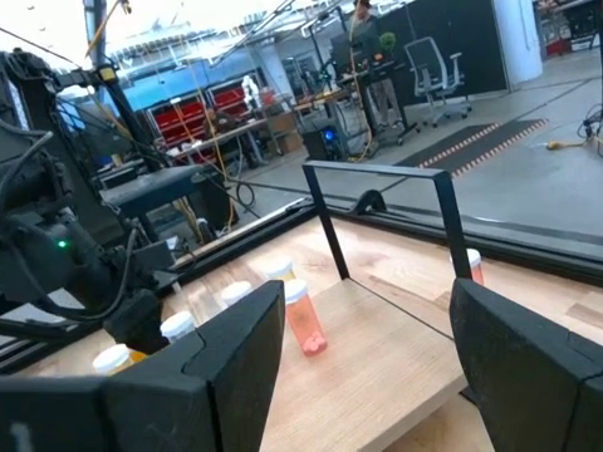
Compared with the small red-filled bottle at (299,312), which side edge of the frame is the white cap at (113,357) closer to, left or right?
Left
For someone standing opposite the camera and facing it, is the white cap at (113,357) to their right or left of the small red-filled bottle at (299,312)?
Right
